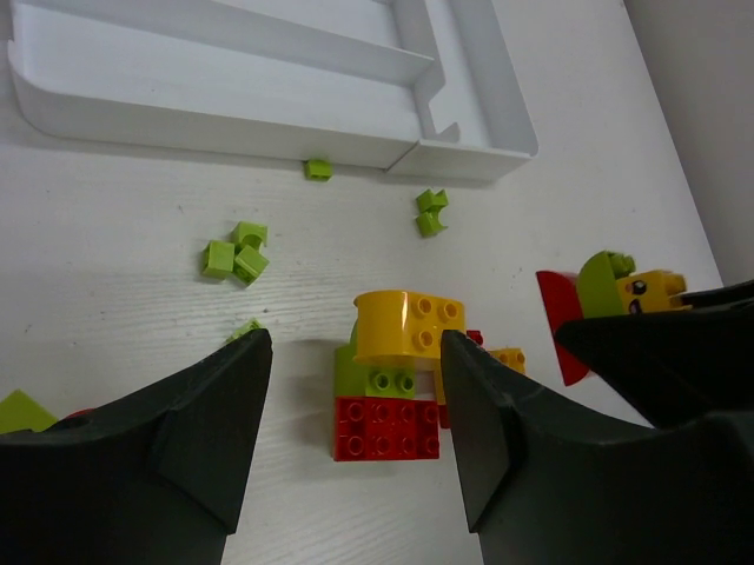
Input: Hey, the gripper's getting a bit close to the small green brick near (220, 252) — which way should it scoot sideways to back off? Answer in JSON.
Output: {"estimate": "right"}
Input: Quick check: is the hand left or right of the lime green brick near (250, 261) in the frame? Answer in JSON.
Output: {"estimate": "right"}
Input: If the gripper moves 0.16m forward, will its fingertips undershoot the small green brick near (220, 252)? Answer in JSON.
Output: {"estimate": false}
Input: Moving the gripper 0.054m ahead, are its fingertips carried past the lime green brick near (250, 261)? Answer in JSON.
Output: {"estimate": false}
